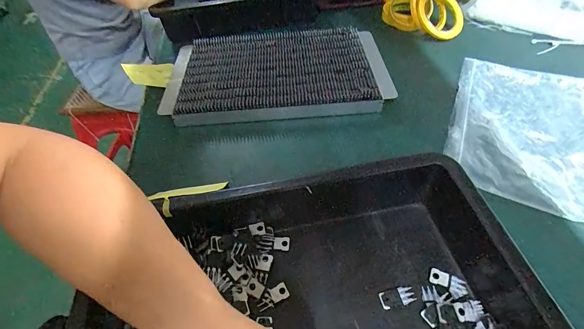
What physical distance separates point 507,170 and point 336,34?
38.9 cm

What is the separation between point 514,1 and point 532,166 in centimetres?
49.8

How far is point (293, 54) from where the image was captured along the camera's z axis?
582mm

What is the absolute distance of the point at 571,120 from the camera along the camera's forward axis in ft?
1.491

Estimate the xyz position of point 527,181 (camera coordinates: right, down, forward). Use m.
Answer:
(0.299, 0.021, 0.387)

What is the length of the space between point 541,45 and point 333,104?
476mm

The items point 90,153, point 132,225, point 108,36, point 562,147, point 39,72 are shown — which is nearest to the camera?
point 132,225

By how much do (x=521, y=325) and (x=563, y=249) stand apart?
0.131 meters

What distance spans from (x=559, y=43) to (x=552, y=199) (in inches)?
16.72

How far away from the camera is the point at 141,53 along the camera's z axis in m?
0.875

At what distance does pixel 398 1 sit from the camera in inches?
27.41

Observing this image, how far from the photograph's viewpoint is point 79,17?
29.44 inches

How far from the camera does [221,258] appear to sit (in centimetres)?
31.7

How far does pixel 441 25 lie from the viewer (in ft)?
2.177

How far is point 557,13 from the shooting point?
66.6 centimetres

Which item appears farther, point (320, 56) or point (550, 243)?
point (320, 56)

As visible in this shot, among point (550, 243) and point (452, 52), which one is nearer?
point (550, 243)

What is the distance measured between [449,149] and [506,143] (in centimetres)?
9.3

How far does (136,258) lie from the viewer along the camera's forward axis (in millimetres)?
223

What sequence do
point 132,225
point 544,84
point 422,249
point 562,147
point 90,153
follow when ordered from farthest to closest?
point 544,84, point 562,147, point 422,249, point 90,153, point 132,225

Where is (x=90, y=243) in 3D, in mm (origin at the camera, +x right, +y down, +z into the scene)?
(-146, 57, 222)

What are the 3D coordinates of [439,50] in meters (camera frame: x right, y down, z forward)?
(0.303, -0.233, 0.625)

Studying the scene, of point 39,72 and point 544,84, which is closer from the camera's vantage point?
point 544,84
